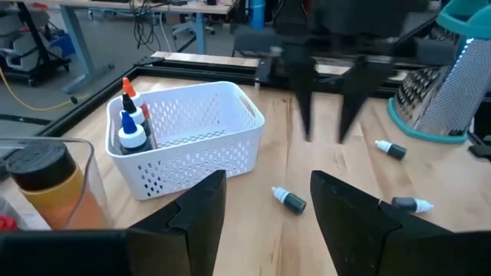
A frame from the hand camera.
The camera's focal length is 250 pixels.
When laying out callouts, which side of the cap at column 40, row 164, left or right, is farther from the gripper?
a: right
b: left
b: left

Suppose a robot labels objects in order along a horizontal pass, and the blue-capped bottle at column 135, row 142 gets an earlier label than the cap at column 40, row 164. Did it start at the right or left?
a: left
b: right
b: right

